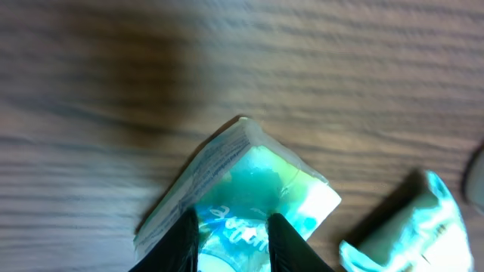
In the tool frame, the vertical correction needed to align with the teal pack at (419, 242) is 3.2 cm down.
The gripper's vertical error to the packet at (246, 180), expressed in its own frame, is 1.8 cm up.
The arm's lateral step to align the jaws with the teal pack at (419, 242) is 9.3 cm right.
